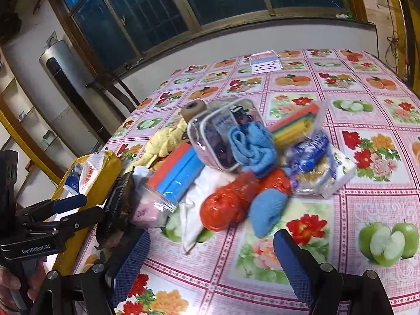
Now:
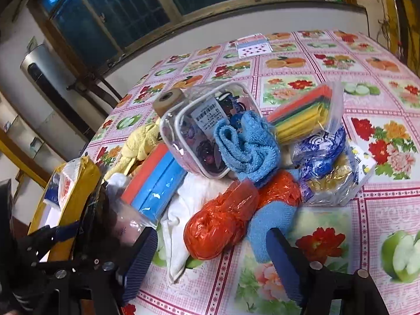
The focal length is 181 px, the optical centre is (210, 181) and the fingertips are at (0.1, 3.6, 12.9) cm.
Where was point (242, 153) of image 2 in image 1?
[248, 151]
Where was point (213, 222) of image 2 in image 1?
[224, 200]
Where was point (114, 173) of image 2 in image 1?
[137, 166]
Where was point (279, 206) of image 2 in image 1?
[273, 192]
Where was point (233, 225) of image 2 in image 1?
[238, 204]
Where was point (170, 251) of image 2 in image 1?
[185, 229]
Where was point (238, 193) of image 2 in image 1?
[243, 180]
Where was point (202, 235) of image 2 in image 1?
[215, 208]
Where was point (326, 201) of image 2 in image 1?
[310, 191]
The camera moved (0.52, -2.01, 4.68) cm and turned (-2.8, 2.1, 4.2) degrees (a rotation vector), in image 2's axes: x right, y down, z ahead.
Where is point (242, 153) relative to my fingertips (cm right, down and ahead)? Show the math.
In image 1: (248, 151)
Lens distortion: too large to triangulate
Depth ≈ 11.8 cm
Right of the camera = (x - centre x) × depth / focal length = (242 - 210) × 11.8 / 181 = 2.1 cm
Down from the camera = (y - centre y) × depth / focal length = (153 - 181) × 11.8 / 181 = -1.8 cm
Offset = (right, down, depth) - fingertips = (2.1, -1.8, 11.8) - (0.1, 3.6, 12.9) = (2.0, -5.4, -1.1) cm
Between the fingers? no
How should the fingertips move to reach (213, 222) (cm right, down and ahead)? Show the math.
In image 1: (224, 200)
Lens distortion: small
Without the rotation = (224, 200) rotated by (2.8, -2.1, -4.2) degrees = (218, 190)
Parallax in y = 190 - 222 = -32 px
Pixels from centre = 190 - 181 = 9 px
Depth = (focal length × move down - pixels from centre × move ahead) / parallax = (181 × (-2.01) - 9 × 4.68) / (-32) = (-363.81 - 42.12) / (-32) = -405.93 / (-32) = 12.7 cm
Right of the camera = (x - centre x) × depth / focal length = (213 - 210) × 12.7 / 181 = 0.2 cm
Down from the camera = (y - centre y) × depth / focal length = (222 - 181) × 12.7 / 181 = 2.9 cm
Offset = (right, down, depth) - fingertips = (0.2, 2.9, 12.7) - (0.1, 3.6, 12.9) = (0.1, -0.7, -0.2) cm
Between the fingers? yes
